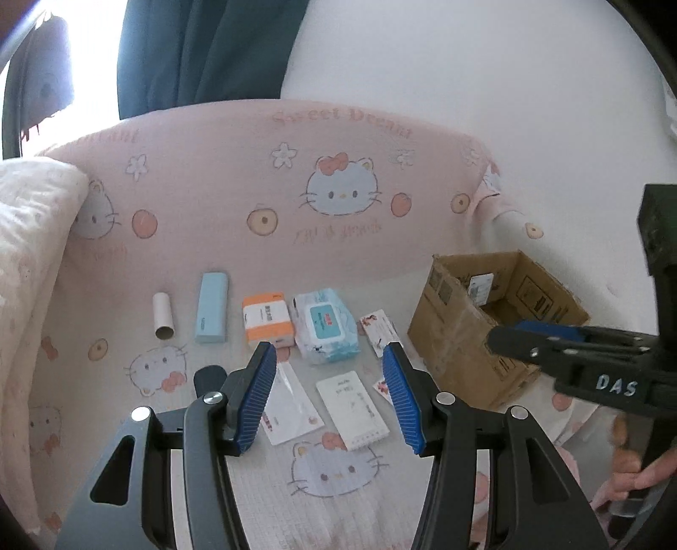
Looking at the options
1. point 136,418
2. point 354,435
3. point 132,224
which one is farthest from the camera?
point 132,224

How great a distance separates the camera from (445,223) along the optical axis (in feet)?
2.296

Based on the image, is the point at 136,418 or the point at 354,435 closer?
the point at 136,418

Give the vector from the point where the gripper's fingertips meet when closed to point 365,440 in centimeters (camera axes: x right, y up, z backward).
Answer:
(4.7, -19.9, -20.1)

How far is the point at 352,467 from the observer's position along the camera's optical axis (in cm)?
30.1

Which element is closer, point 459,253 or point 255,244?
point 255,244

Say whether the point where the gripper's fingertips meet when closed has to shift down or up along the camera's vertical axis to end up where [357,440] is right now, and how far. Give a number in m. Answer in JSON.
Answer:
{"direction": "down", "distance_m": 0.199}

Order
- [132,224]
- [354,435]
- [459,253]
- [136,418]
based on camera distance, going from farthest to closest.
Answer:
[459,253] → [132,224] → [354,435] → [136,418]

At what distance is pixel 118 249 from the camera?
42.3 cm

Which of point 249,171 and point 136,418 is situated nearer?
point 136,418

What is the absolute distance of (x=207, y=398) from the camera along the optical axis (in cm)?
7.3

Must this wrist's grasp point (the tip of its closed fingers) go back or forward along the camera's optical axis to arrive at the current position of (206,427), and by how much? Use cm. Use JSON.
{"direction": "back", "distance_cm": 7.0}

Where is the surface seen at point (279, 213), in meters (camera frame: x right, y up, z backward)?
(-0.115, 0.146, -0.533)

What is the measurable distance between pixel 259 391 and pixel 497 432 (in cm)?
8.6

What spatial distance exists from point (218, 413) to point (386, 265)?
62.6cm

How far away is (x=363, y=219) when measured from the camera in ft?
2.012

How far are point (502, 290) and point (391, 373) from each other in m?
0.560

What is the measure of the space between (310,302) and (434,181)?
46.7 cm

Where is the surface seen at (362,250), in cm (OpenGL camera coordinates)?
(7.0, 7.7, -63.4)

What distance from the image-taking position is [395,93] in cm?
53.6

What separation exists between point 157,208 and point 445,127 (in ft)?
2.502

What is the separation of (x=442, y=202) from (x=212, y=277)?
24.64 inches

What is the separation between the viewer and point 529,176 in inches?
21.90

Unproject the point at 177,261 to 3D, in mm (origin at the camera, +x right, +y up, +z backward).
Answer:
(-335, 43, -486)

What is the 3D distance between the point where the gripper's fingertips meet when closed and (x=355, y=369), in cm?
33.6

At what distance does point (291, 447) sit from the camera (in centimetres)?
31.6

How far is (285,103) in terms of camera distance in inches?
17.29
